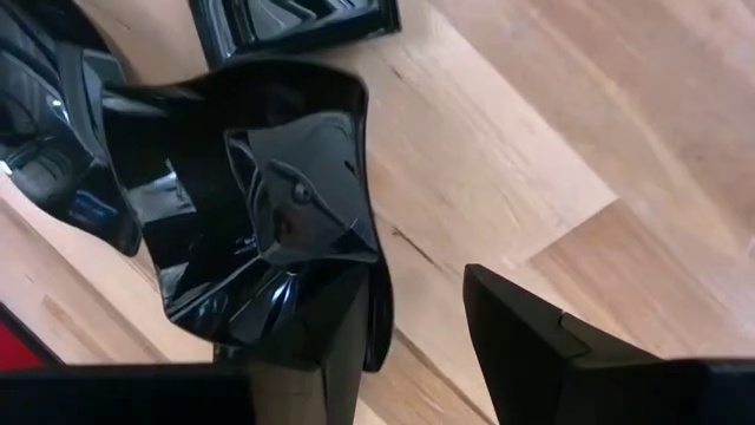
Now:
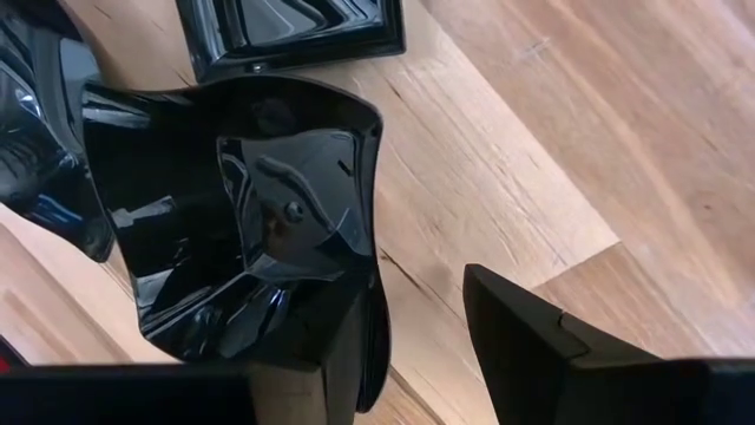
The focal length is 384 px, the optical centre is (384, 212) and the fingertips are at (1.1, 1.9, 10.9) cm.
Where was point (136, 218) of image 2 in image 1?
[157, 212]
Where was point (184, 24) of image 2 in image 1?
[198, 28]
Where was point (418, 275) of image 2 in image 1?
[427, 247]
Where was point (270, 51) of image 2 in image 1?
[276, 44]
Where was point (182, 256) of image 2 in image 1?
[198, 247]
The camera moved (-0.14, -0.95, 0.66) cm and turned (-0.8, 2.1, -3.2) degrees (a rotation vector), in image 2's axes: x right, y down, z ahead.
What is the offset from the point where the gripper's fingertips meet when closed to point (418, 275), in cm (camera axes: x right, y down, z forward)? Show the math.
Same point in image 1: (427, 247)
Lens distortion: small
Corrected for the turn = (427, 247) rotated by (0.8, -2.1, 3.2) degrees = (411, 243)
Parallax in y = 243 - 275 = -32 px
Pixels from centre = 243 - 212 = 31 px
Depth = (focal length · move down - pixels from centre · move ahead) / parallax = (384 · (-0.95) - 31 · 0.66) / (-32) = (-364.8 - 20.46) / (-32) = -385.26 / (-32) = 12.0 cm
Right of the camera = (x - centre x) · depth / focal length = (418 - 384) · 12.0 / 384 = 1.1 cm
Down from the camera = (y - centre y) · depth / focal length = (275 - 212) · 12.0 / 384 = 2.0 cm
From the fingertips = (right, down, depth) - fingertips = (1.1, 2.0, 12.0) - (1.1, 1.9, 10.9) = (0.0, 0.1, 1.1) cm
Would the fingertips close on that exact spot? maybe
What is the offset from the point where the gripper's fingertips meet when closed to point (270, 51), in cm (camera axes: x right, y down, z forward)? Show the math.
Same point in image 1: (276, 44)
Lens distortion: small
Corrected for the turn = (276, 44) rotated by (0.8, -2.1, 3.2) degrees = (270, 29)
Parallax in y = 29 - 51 = -22 px
Pixels from centre = 29 - 212 = -183 px
Depth = (focal length · move down - pixels from centre · move ahead) / parallax = (384 · (-0.95) - (-183) · 0.66) / (-22) = (-364.8 - (-120.78)) / (-22) = -244.02 / (-22) = 11.1 cm
Right of the camera = (x - centre x) · depth / focal length = (270 - 384) · 11.1 / 384 = -3.3 cm
Down from the camera = (y - centre y) · depth / focal length = (51 - 212) · 11.1 / 384 = -4.7 cm
From the fingertips = (right, down, depth) - fingertips = (-3.3, -4.7, 11.1) - (1.1, 1.9, 10.9) = (-4.4, -6.6, 0.2) cm
Would the fingertips close on that exact spot? no
